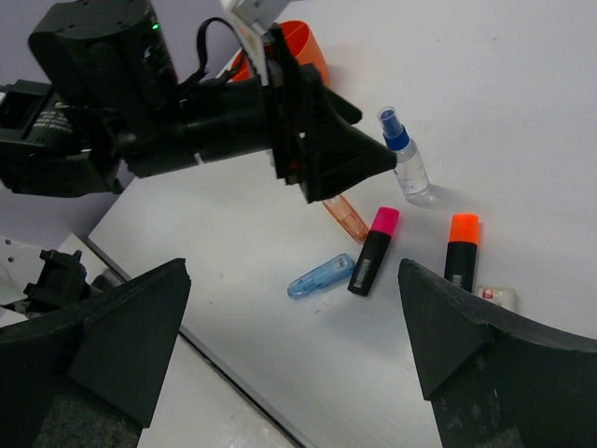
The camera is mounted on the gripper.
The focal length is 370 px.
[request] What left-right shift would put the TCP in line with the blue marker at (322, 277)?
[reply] Right 2.3 cm.
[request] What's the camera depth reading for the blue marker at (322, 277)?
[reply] 41.4 cm.
